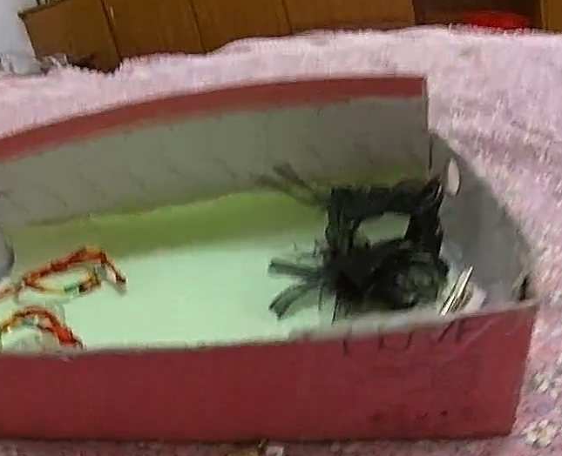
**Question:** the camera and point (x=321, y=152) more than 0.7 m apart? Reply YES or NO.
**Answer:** NO

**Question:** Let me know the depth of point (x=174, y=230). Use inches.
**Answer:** 11.8 in

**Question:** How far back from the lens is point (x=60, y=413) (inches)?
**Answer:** 6.5 in

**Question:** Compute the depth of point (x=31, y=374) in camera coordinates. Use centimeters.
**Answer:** 15.5 cm

